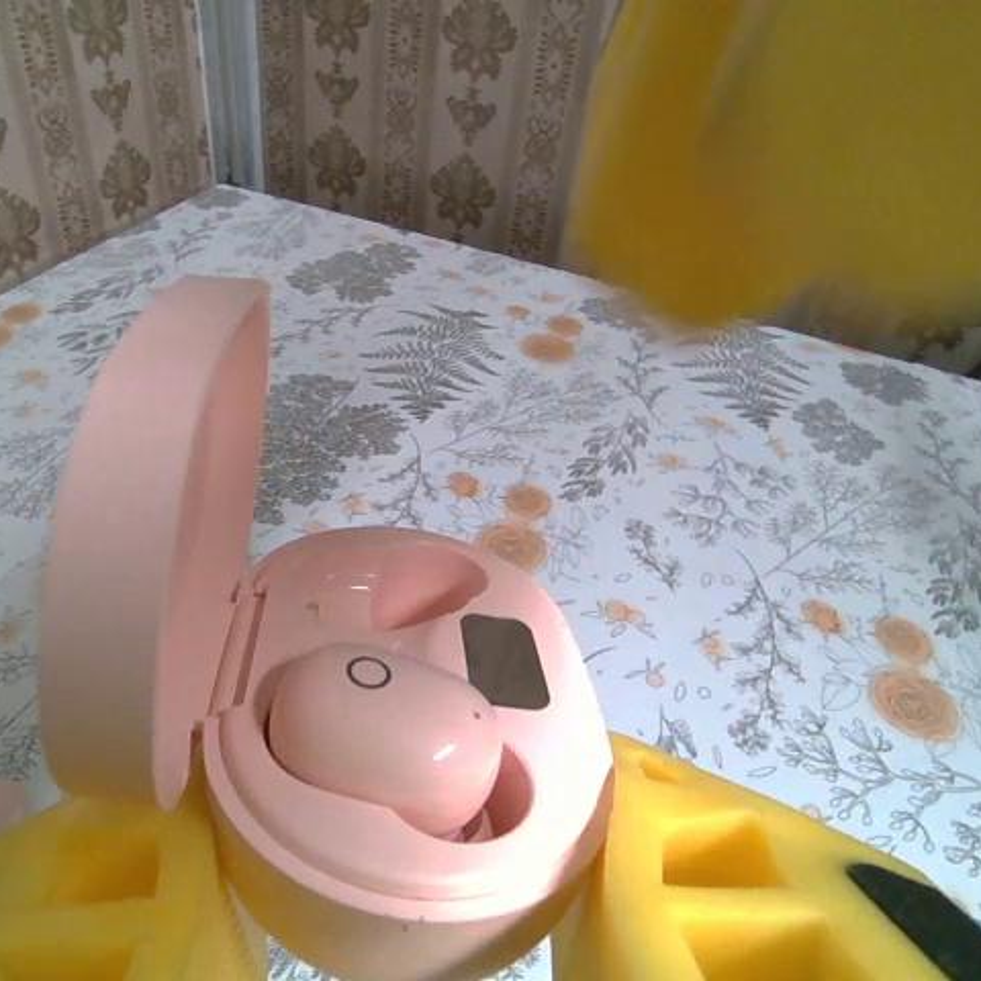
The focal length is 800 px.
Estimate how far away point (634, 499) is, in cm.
46.9
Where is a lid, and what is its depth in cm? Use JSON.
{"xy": [164, 460], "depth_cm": 5.1}
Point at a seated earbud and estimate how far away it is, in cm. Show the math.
Position in the image: (377, 726)
Opposite edges: (278, 686), (495, 776)
Size in pixels = sqrt((495 - 278)^2 + (776 - 686)^2) = 235 px
Real size: about 2.1 cm
Depth = focal length * real size / size in pixels = 800 * 2.1 / 235 = 7.1 cm
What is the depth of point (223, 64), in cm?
78.3
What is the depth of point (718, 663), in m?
0.381
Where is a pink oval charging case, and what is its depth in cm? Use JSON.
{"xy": [328, 877], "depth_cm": 6.2}
